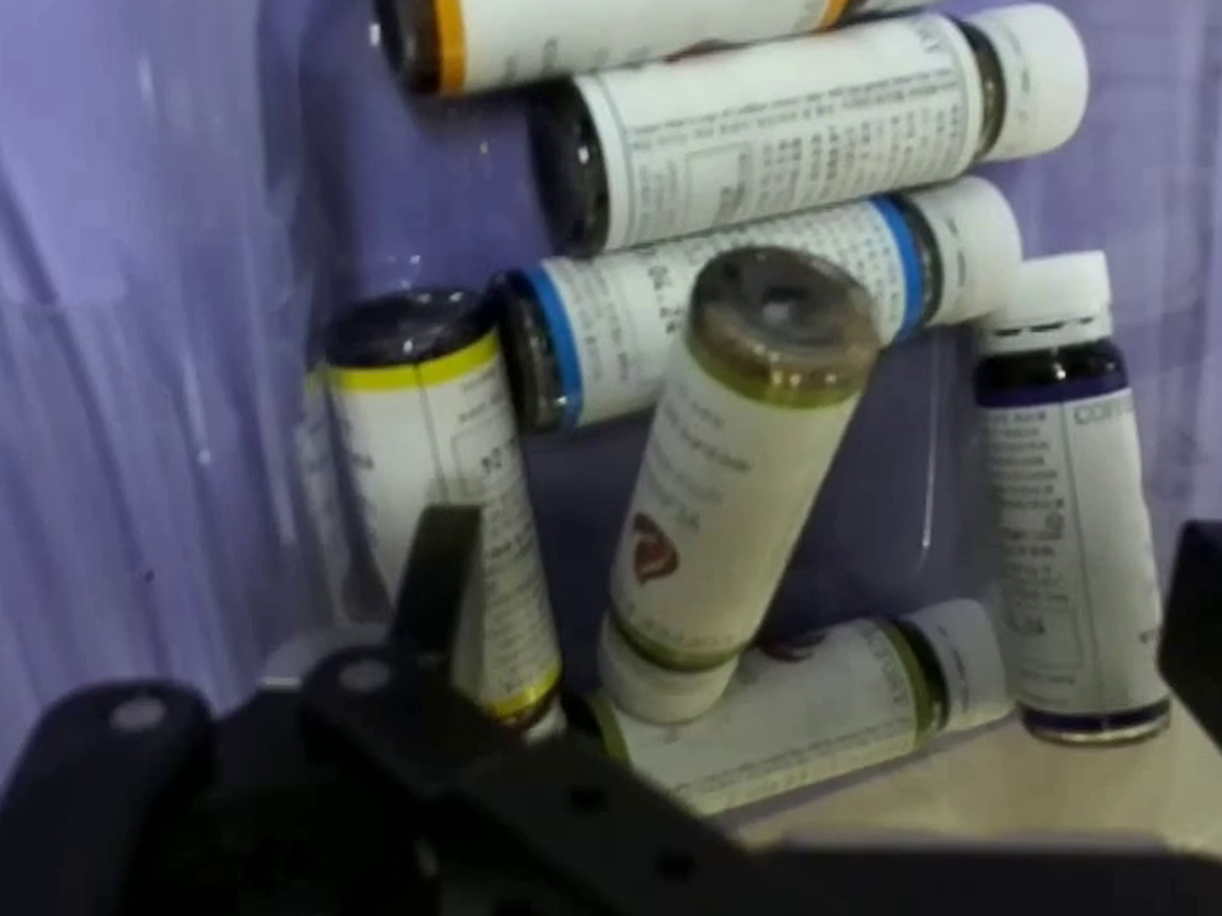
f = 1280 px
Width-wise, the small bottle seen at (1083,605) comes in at 2.3 cm.
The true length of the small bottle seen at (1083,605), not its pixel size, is 7.8 cm.
